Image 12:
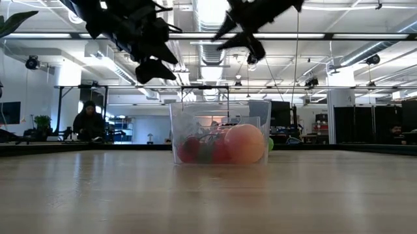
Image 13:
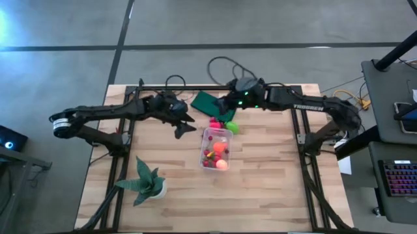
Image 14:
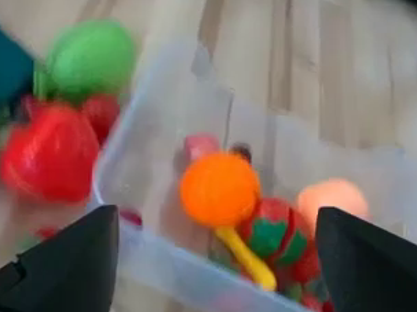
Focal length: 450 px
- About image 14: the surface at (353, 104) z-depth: 18 inches.
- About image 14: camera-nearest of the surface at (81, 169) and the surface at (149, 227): The surface at (81, 169).
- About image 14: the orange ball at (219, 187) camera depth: 11 inches.
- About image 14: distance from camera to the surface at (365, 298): 3 inches.
